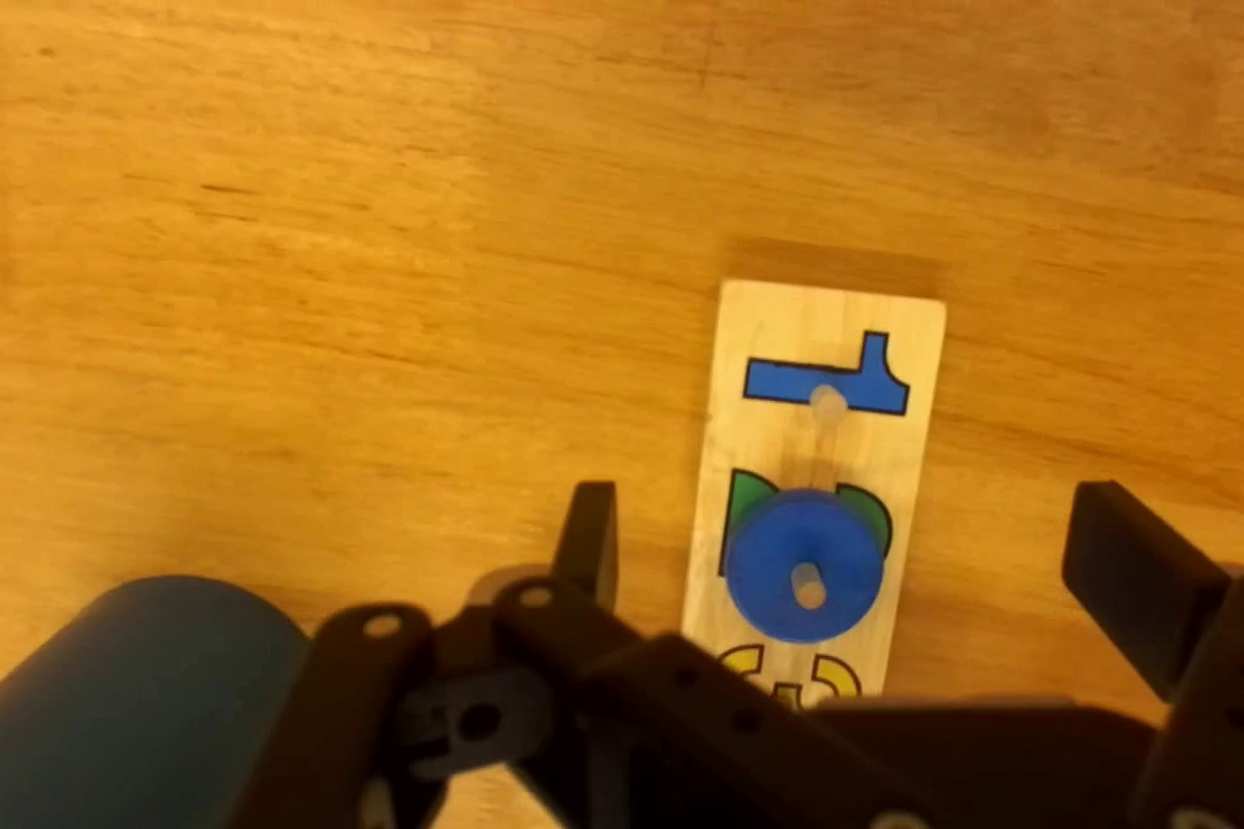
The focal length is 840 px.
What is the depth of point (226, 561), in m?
0.23
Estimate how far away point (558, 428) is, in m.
0.22
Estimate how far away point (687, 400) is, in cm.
21.5
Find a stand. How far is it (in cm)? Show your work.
Location: (765, 443)
Edges: (697, 482), (913, 508)
Apparent size = sqrt((913 - 697)^2 + (508 - 482)^2) = 218 px
Actual size: about 5.5 cm
Depth = focal length * actual size / apparent size = 840 * 5.5 / 218 = 21.2 cm
